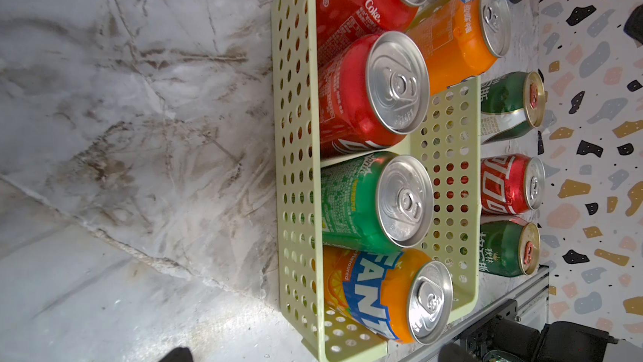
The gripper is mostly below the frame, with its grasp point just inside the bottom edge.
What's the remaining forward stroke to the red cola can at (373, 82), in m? 0.097 meters.
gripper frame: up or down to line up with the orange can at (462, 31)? Up.
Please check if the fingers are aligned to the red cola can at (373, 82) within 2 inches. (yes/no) No.
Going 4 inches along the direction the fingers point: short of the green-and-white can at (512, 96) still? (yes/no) Yes.
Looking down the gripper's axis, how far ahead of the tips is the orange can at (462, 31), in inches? 7.0 inches.
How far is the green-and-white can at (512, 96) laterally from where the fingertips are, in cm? Right 20.4 centimeters.
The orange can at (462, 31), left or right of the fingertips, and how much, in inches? Right 4.5 inches.
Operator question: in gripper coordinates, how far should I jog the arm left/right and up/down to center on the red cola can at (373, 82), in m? Right 0.033 meters, up 0.085 meters.
